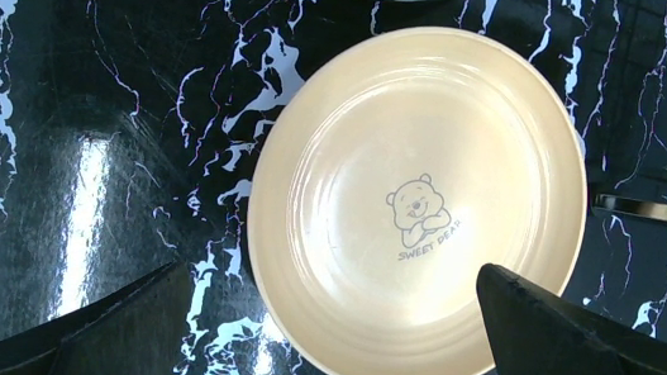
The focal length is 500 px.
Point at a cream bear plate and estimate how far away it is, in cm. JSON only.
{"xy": [422, 162], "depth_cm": 28.2}
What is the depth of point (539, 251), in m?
0.30
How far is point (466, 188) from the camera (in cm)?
29.2
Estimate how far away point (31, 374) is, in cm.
7.2
